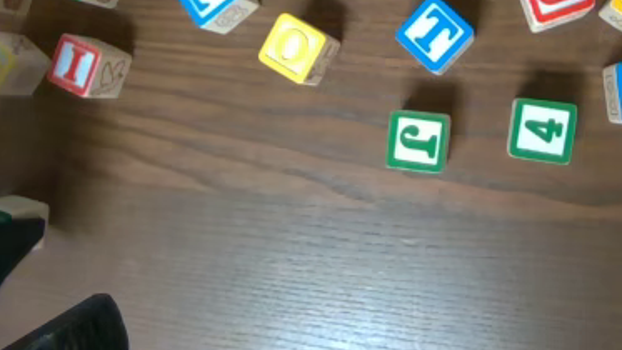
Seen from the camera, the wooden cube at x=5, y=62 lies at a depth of 330 mm.
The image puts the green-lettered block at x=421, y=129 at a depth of 283 mm.
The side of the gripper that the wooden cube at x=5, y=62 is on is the left.
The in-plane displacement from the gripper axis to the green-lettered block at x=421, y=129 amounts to 20 mm to the right and 48 mm down.
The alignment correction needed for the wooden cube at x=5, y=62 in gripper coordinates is 232 mm to the left and 30 mm down.
